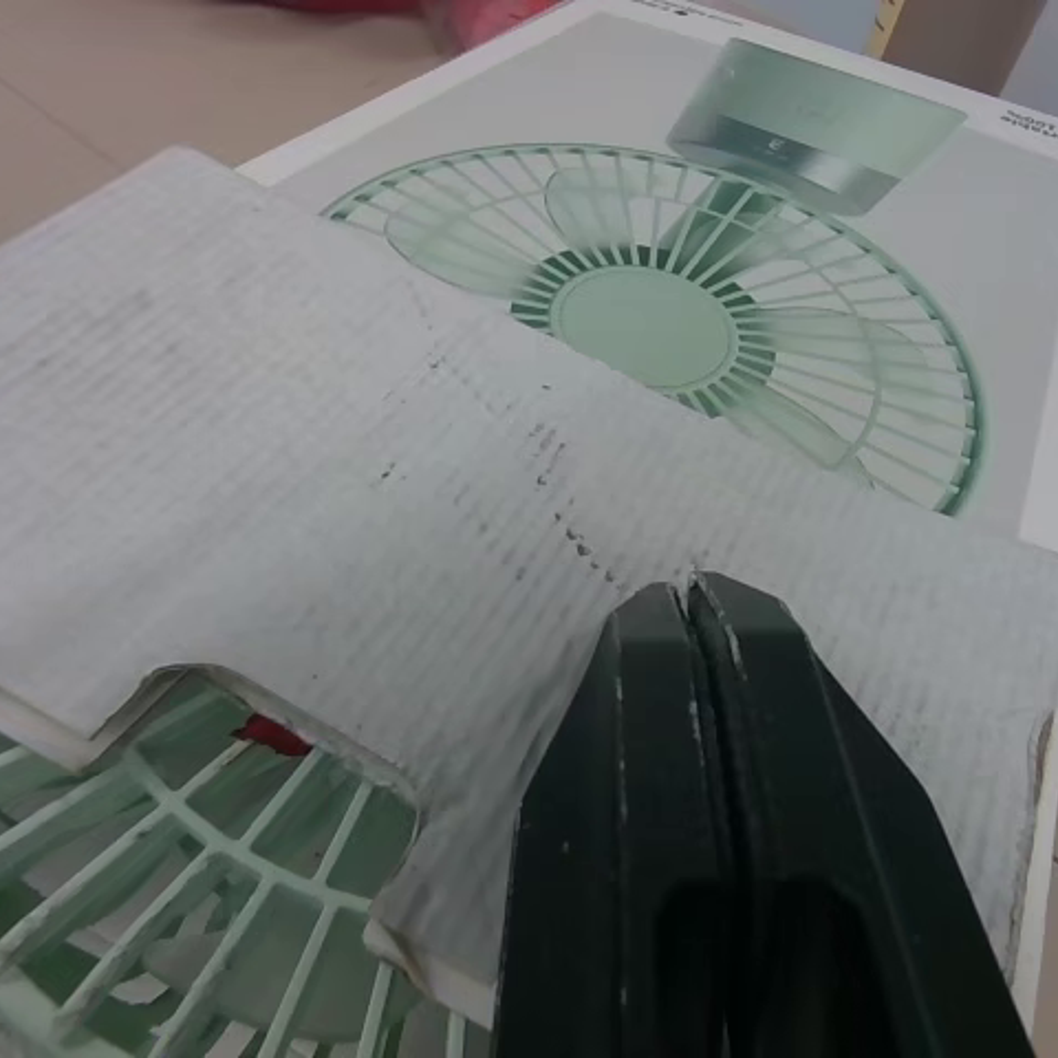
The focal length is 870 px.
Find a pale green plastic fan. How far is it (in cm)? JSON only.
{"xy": [677, 270], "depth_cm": 15.4}
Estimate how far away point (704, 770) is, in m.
0.07
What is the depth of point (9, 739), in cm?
8.8
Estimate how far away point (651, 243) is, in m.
0.16
